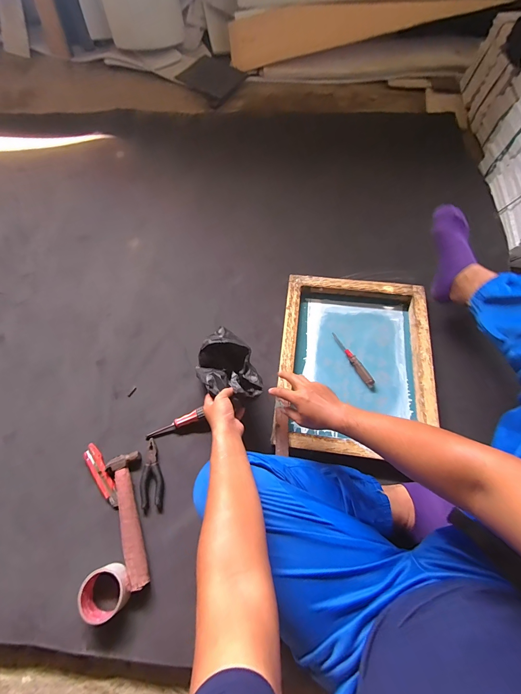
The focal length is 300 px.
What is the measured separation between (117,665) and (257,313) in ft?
2.594

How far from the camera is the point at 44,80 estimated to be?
4.240ft

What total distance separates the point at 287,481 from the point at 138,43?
187.4 cm

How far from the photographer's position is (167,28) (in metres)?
1.302

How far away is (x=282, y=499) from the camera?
51.9 cm

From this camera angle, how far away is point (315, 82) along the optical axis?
1.242 meters

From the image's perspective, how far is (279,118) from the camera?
108.6 centimetres

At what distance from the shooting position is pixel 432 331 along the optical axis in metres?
0.746

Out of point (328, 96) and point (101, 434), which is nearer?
point (101, 434)

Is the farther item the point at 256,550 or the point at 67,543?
the point at 67,543

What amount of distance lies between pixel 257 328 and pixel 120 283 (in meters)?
0.457

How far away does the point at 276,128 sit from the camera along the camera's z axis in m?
1.088

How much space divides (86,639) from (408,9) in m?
1.980

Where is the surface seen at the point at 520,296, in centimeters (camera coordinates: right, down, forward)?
(44.7, -8.8, 51.0)

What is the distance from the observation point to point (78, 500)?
26.33 inches

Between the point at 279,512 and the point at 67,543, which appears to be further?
the point at 67,543

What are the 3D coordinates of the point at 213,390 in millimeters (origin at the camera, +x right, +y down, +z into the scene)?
(-103, 96, 658)

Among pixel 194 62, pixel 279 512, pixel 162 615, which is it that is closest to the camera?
pixel 279 512

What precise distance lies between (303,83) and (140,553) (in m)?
1.731

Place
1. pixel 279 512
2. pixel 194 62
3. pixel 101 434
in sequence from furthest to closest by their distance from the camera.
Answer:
pixel 194 62, pixel 101 434, pixel 279 512

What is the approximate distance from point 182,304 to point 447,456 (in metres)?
0.709

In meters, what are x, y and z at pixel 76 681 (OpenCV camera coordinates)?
(-0.347, 0.632, 0.559)

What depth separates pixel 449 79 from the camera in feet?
3.713
